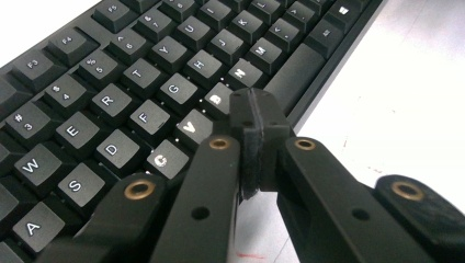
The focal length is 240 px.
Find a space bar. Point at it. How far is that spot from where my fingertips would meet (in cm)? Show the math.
Where the fingertips would meet: pixel (243, 121), depth ~ 10.8 cm
Space bar: pixel (296, 70), depth ~ 12.5 cm
Forward = object depth - fingertip depth = 12.5 - 10.8 = 1.7 cm
Right of the fingertips ~ 2.9 cm
Down from the fingertips ~ -2.7 cm
Total distance = sqrt(forward**2 + right**2 + down**2) = sqrt(1.7**2 + 2.9**2 + (-2.7)**2) = 4.3 cm
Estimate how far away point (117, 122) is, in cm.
10.6
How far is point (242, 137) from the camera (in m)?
0.078
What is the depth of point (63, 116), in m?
0.106
